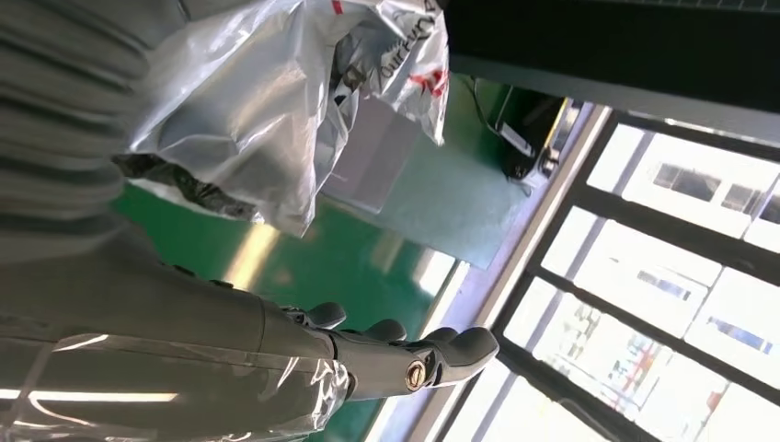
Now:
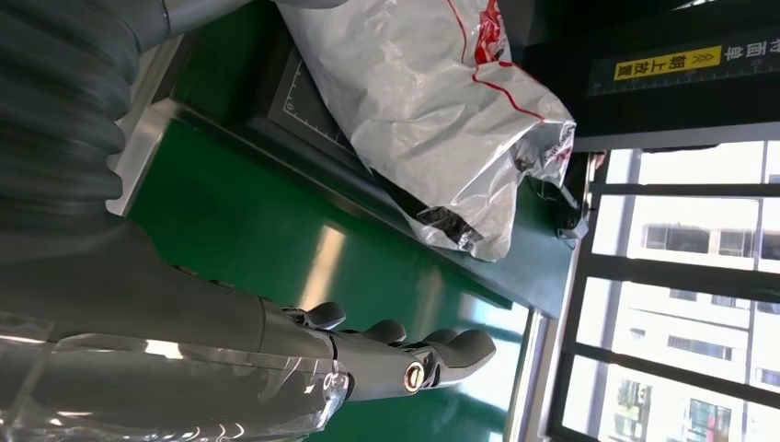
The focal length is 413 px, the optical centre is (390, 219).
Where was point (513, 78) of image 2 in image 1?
out of view
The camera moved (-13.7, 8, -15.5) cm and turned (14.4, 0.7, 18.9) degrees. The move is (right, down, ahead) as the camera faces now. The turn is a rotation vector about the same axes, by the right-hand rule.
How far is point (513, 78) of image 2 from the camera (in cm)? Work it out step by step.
In image 1: out of view, so can't triangulate
Estimated depth ≈ 28.8 cm
